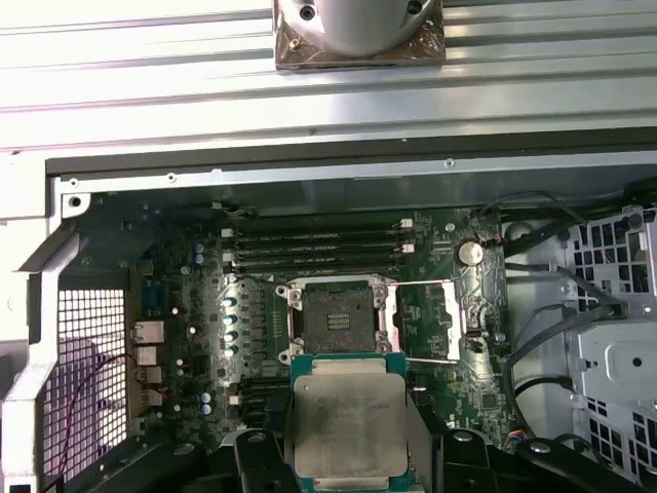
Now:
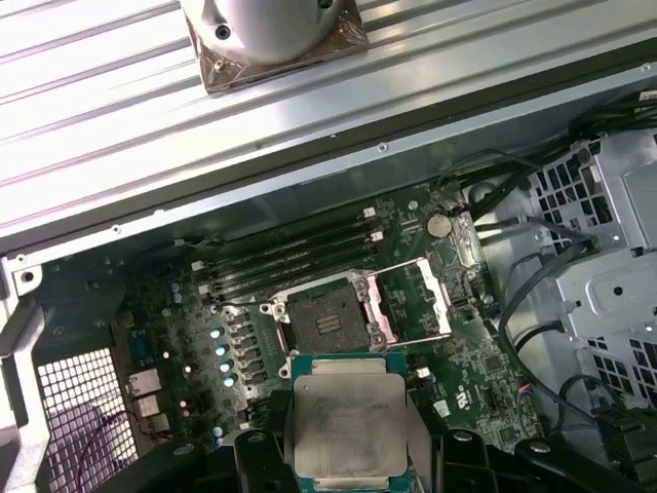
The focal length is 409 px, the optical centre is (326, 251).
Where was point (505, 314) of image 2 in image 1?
[515, 356]
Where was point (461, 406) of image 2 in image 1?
hidden
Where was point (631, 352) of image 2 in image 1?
[632, 426]
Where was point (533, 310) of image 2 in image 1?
[541, 360]
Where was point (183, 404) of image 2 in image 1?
[179, 362]
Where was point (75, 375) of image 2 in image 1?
[89, 308]
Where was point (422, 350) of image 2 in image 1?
[423, 370]
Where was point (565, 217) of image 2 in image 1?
[597, 276]
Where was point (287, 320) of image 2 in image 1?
[300, 308]
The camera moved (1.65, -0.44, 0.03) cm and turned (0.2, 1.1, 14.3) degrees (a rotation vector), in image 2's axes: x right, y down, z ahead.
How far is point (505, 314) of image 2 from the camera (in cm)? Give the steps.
Same point in image 1: (515, 356)
Lens distortion: small
Corrected for the turn = (515, 356) rotated by (-0.2, -1.1, -14.3) degrees = (526, 308)
Shift in x = 526 − 505 = 21 px
Pixels from centre = 526 − 326 = 200 px
Depth = (focal length × move right − pixels from centre × move ahead) ÷ shift = (409 × 1.65 − 200 × 0.03) ÷ 21 = (674.85 − 6) ÷ 21 = 668.85 ÷ 21 = 31.9 cm
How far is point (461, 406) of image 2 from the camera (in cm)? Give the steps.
Same point in image 1: hidden, so can't triangulate
Depth ≈ 33.4 cm
